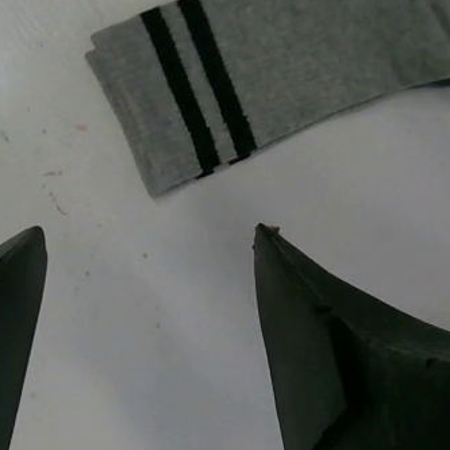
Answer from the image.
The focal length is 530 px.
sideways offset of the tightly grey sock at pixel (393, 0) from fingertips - 109 millimetres right.
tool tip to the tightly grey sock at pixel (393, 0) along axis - 136 millimetres.
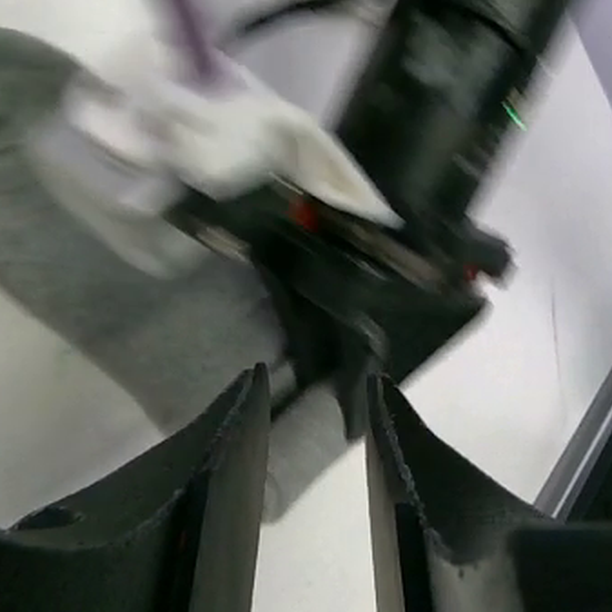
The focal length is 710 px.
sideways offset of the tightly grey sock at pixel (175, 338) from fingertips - 61 millimetres left.
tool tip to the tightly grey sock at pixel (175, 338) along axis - 84 millimetres.
